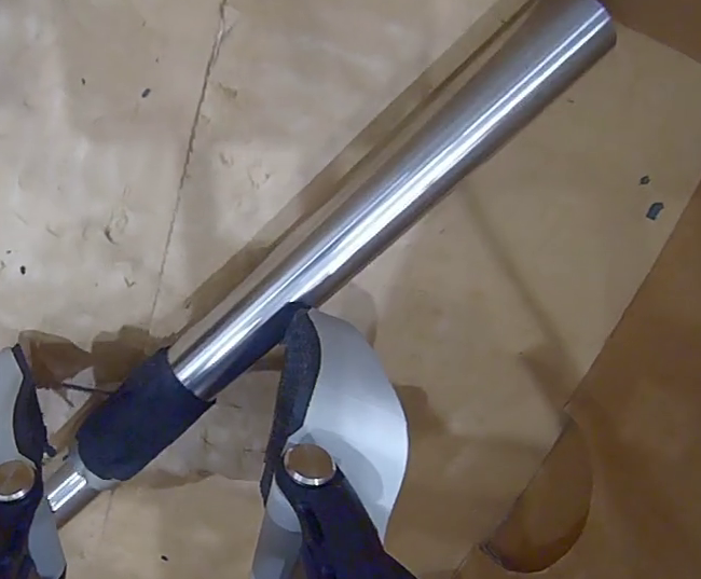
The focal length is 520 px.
Say how far the surface at 531,292 is from the surface at 125,166. Use a full sentence.
The vector from the surface at 531,292 to the surface at 125,166 has a length of 39.3 centimeters.

how far is it the surface at 551,274 to the surface at 482,353
Use a full sentence.
The vector from the surface at 551,274 to the surface at 482,353 has a length of 9.6 centimeters.

How far does the surface at 531,292 lie from the point of view of this shot? Use a full sentence.
The distance between the lens and the surface at 531,292 is 54.9 centimeters.

